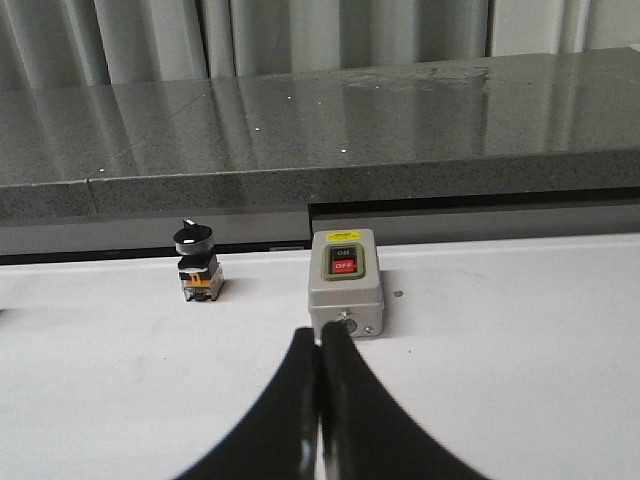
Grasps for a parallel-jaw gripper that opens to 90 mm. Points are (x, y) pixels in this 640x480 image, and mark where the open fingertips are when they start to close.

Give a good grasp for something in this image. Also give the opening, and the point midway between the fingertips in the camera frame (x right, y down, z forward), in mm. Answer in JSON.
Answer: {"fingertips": [[300, 286], [391, 282]], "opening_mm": 79, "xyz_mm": [25, 49, 428]}

